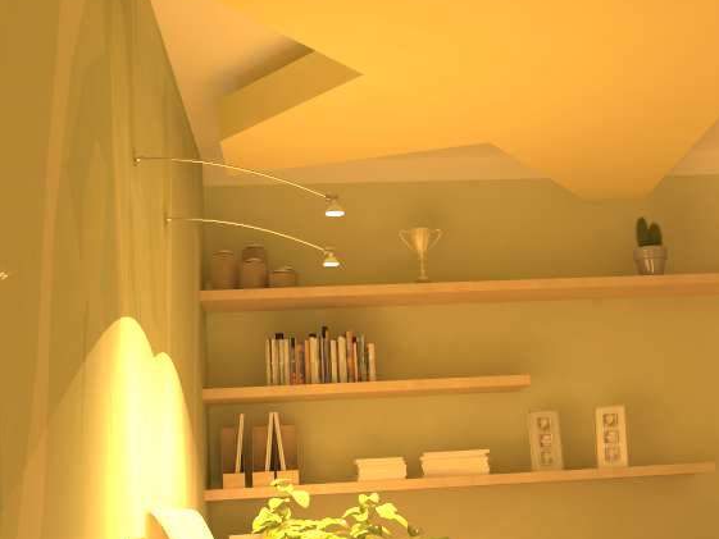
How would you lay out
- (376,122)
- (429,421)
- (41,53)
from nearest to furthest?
(41,53), (376,122), (429,421)

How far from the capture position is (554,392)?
194 inches

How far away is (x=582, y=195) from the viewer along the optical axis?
192 inches

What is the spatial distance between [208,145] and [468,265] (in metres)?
1.23

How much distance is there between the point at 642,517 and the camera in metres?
4.82

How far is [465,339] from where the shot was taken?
16.3 feet

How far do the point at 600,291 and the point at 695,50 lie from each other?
1.67 metres

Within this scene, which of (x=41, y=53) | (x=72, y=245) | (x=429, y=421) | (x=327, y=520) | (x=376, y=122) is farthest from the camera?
(x=429, y=421)

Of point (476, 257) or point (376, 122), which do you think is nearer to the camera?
point (376, 122)

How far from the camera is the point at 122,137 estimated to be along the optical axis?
111 inches

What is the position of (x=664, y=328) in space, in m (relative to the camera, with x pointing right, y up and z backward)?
(1.37, -0.26, -5.00)

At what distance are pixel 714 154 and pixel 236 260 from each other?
224 cm

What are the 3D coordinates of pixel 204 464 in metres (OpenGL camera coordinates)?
(-0.61, -0.77, -4.53)

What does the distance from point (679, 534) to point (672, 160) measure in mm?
1640

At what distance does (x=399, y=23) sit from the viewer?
310 centimetres

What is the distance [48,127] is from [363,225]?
310 centimetres

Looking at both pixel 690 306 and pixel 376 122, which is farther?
pixel 690 306

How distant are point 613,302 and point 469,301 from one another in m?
0.66

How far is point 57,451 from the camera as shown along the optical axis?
194 centimetres

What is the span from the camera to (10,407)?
166 cm

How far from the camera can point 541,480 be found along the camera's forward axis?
4541 millimetres

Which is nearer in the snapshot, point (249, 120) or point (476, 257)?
point (249, 120)

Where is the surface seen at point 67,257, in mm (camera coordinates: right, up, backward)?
(-524, 19, -2101)
